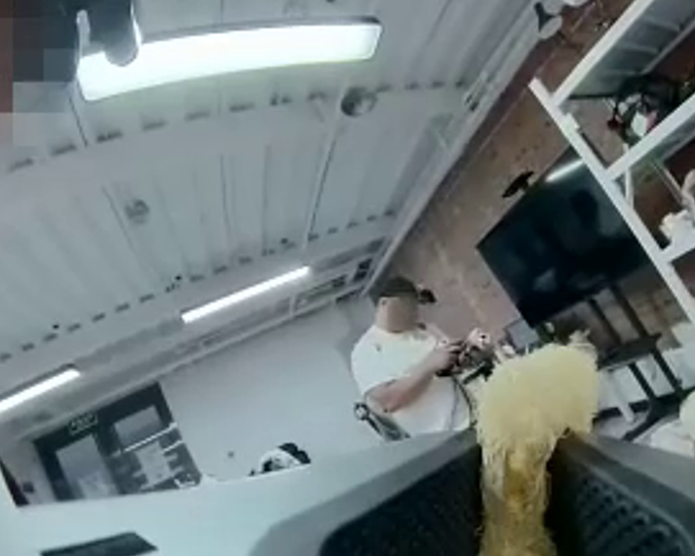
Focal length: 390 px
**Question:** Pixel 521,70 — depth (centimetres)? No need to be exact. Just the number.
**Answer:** 201

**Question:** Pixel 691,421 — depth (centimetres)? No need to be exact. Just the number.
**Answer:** 104

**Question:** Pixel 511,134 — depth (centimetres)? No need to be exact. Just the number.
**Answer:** 226

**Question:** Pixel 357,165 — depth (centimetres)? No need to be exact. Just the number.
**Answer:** 302

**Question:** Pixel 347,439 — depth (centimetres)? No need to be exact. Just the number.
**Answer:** 445

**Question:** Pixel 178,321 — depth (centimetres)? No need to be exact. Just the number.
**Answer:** 401

